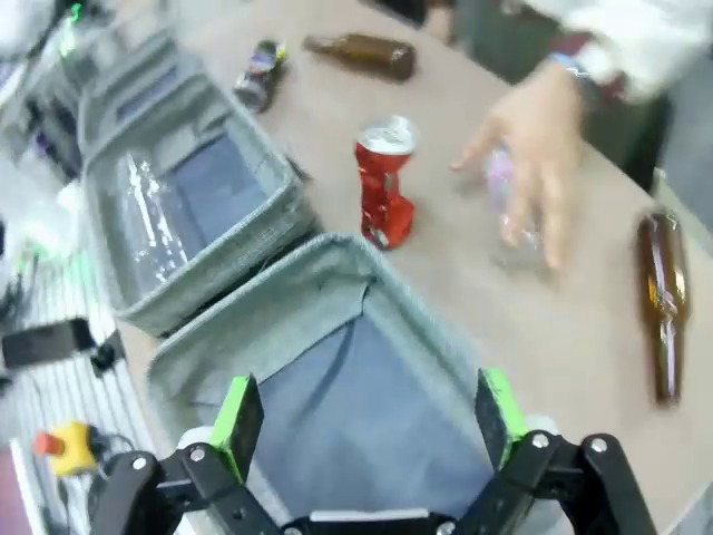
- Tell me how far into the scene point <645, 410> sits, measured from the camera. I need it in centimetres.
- 27.9 centimetres, roughly.
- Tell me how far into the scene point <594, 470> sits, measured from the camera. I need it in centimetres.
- 7.7 centimetres, roughly.
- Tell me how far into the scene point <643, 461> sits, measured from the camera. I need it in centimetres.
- 25.9 centimetres, roughly.
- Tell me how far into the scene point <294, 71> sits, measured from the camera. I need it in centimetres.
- 59.7 centimetres, roughly.
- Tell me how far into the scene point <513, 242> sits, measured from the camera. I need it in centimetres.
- 34.2 centimetres, roughly.
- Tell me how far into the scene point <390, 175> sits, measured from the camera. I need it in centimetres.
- 32.3 centimetres, roughly.
